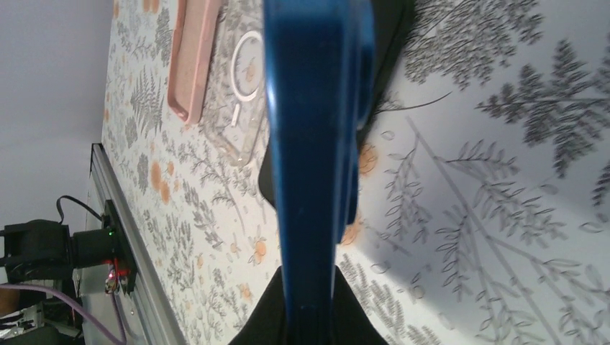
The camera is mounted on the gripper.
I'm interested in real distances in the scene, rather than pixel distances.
Q1. Straight-line distance, the spot at pixel [422, 20] to the spot at pixel [483, 90]?
A1. 5 cm.

Q2. distance from camera to the spot at pixel [483, 90]?
A2. 13 cm.

Q3. In terms of distance to the camera, which is greater: the spot at pixel [63, 104] or the spot at pixel [422, 20]?
A3. The spot at pixel [63, 104].

Q4. is the spot at pixel [175, 36] closer than 20 cm to the camera
Return a boolean.
A4. False

Q5. So how far away from us is the spot at pixel [103, 257] in this picture?
A5. 52 cm.

Q6. camera to the spot at pixel [383, 90] distance pls
A6. 16 cm.

Q7. How far is the spot at pixel [523, 133] from me, looking through this camera?
A7. 12 cm.

